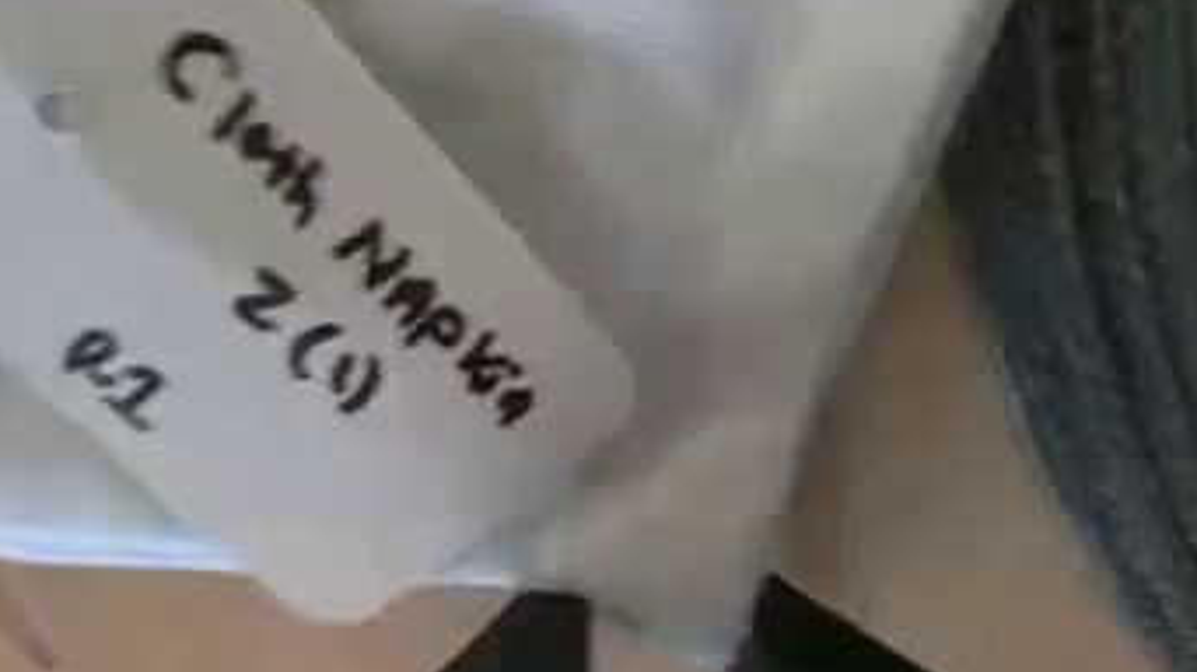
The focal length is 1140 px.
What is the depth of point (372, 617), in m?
0.105
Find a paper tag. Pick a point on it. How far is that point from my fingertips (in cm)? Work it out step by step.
Where the fingertips would meet: pixel (670, 625), depth ≈ 11.0 cm
Paper tag: pixel (250, 260), depth ≈ 9.0 cm
Ahead = object depth - fingertip depth = 9.0 - 11.0 = -2.0 cm
Right of the fingertips ≈ -3.5 cm
Down from the fingertips ≈ -3.2 cm
Total distance = sqrt(ahead^2 + right^2 + down^2) = sqrt((-2.0)^2 + (-3.5)^2 + (-3.2)^2) = 5.1 cm
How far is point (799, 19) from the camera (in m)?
0.088
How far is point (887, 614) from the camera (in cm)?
12.3
